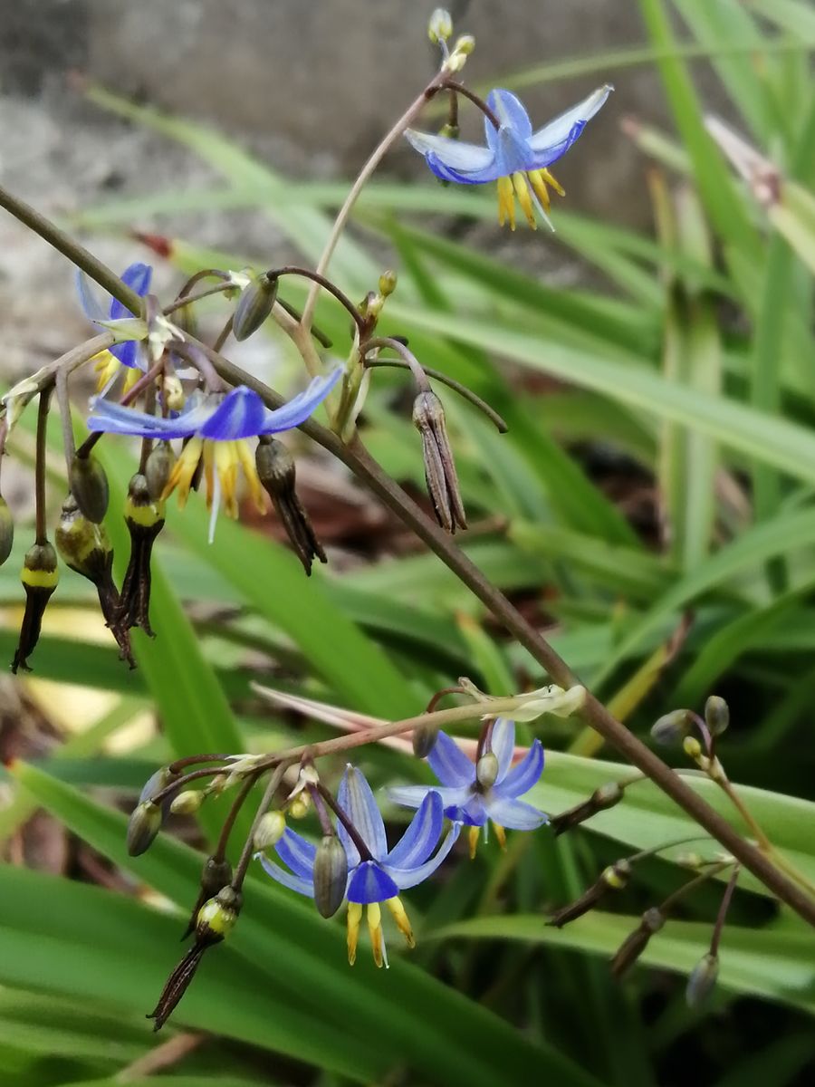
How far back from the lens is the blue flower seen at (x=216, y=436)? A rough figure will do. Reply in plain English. Its depth is about 9 cm.
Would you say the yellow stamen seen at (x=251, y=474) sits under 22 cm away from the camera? Yes
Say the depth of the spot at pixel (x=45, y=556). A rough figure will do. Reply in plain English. About 10 cm from the camera.
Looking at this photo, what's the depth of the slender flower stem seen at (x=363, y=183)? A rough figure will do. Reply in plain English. The slender flower stem seen at (x=363, y=183) sits about 11 cm away.
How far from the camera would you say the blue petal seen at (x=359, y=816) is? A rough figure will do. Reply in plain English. 11 cm, roughly.
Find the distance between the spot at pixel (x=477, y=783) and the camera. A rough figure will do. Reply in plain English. About 11 cm from the camera.
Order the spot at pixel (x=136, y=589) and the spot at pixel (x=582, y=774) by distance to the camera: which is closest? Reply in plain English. It looks like the spot at pixel (x=136, y=589) is nearer.
